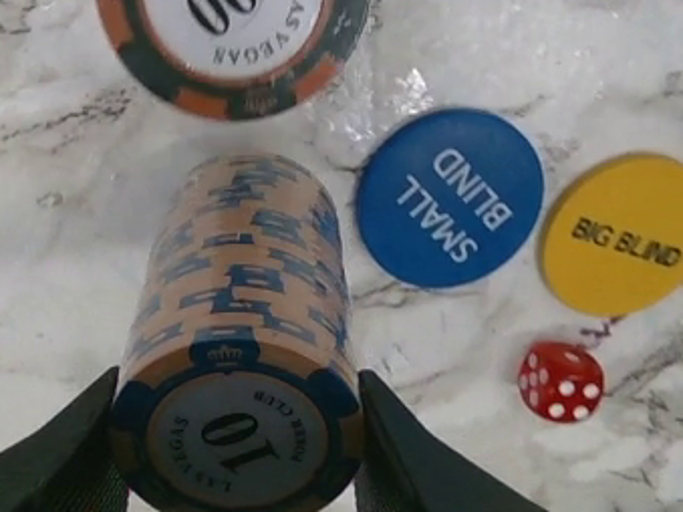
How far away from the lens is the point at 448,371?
0.23 m

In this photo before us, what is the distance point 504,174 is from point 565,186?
20 mm

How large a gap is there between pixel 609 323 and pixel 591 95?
0.231 feet

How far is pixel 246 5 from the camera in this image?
11.5cm

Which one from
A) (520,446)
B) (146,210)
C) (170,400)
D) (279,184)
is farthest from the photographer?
(520,446)

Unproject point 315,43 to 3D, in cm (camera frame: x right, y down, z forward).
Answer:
(-0.4, -3.2, 11.9)

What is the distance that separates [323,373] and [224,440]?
0.061 ft

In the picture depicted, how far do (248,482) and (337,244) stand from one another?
0.191 feet

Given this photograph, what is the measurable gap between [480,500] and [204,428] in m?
0.05

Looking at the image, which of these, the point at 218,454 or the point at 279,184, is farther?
the point at 279,184

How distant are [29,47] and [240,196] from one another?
2.55 inches

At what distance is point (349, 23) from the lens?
0.12 meters

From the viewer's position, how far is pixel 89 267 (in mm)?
199

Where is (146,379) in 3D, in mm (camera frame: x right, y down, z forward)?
(-28, 18, 112)

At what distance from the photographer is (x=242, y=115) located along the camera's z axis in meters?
0.12

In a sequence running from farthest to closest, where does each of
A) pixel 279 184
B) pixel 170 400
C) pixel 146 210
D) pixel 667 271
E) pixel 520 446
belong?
pixel 520 446, pixel 667 271, pixel 146 210, pixel 279 184, pixel 170 400

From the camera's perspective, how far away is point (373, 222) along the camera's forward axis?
205 mm

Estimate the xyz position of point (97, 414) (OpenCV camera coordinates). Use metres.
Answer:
(-0.037, 0.024, 0.116)

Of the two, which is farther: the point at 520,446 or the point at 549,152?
the point at 520,446

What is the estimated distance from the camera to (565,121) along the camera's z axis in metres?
0.21

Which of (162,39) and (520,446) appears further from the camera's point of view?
(520,446)

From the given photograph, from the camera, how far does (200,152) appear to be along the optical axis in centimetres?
19.2

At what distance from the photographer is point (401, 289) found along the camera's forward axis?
8.65 inches
